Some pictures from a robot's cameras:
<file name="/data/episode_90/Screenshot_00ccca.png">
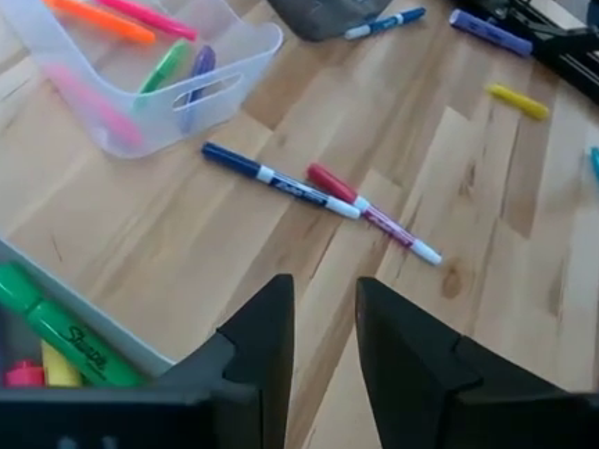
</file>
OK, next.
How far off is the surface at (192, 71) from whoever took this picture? 370 mm
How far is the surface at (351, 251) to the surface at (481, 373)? 297 mm
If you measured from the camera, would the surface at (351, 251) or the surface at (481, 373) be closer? the surface at (481, 373)
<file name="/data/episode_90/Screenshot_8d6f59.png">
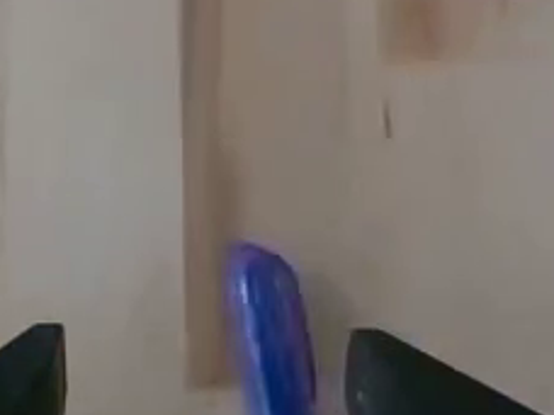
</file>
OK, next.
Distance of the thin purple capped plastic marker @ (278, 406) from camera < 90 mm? no
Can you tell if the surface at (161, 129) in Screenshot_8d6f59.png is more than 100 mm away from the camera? yes
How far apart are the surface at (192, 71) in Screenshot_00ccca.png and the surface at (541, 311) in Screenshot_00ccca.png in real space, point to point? 374 mm
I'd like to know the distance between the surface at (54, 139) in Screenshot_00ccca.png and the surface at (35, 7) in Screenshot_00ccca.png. 83 mm
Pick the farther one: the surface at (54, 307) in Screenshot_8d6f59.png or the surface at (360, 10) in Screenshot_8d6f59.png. the surface at (360, 10) in Screenshot_8d6f59.png
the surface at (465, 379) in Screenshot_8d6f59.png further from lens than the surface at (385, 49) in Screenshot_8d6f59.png no
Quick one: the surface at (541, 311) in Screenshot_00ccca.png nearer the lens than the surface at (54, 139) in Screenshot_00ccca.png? no
